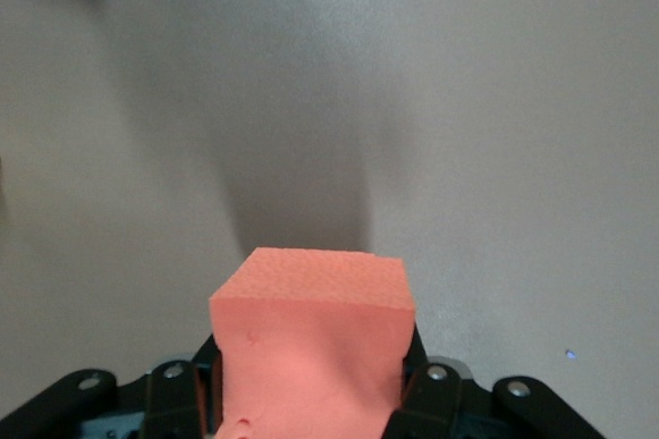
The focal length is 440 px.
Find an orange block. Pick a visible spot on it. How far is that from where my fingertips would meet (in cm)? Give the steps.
Where the fingertips would meet: pixel (319, 346), depth ≈ 16.4 cm
Orange block: pixel (314, 323), depth ≈ 13.0 cm
Ahead = object depth - fingertip depth = 13.0 - 16.4 = -3.4 cm
Right of the fingertips ≈ 0.1 cm
Down from the fingertips ≈ -2.0 cm
Distance = sqrt(ahead^2 + right^2 + down^2) = sqrt((-3.4)^2 + 0.1^2 + (-2.0)^2) = 3.9 cm
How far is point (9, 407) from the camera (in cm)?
25.0
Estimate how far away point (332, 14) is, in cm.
22.0
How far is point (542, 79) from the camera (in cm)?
21.9
